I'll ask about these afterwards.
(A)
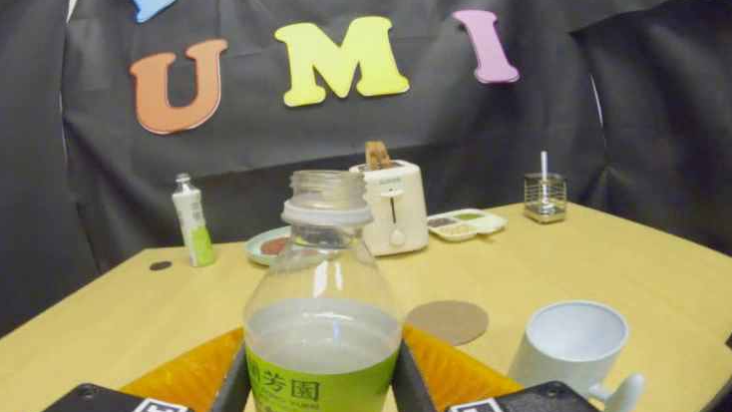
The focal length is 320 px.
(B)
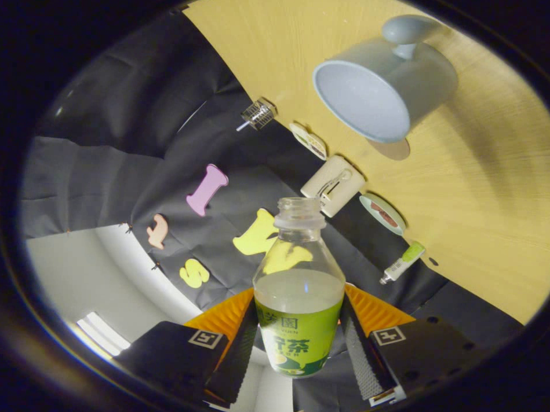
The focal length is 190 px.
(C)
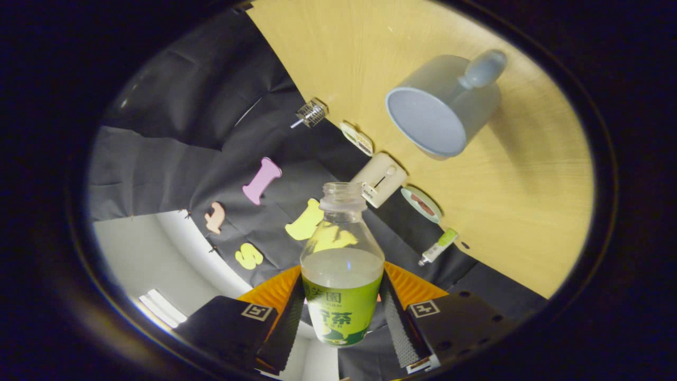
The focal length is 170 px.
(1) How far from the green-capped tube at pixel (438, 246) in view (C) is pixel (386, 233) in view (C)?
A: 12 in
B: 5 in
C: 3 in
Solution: A
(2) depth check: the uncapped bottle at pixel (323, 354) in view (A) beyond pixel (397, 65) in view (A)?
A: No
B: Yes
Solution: A
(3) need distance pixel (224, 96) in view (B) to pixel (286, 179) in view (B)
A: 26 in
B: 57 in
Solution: A
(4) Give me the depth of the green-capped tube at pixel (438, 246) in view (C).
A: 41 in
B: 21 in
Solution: B
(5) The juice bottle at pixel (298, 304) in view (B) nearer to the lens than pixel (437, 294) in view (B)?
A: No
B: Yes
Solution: B
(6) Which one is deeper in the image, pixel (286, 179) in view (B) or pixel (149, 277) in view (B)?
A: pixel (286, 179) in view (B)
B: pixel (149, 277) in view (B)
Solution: B
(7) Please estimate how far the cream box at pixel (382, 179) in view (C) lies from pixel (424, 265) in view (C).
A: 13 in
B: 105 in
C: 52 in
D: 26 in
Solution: D
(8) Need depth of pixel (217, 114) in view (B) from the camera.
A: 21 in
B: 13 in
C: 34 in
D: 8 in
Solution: C
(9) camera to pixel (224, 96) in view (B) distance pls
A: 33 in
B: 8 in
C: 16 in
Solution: A
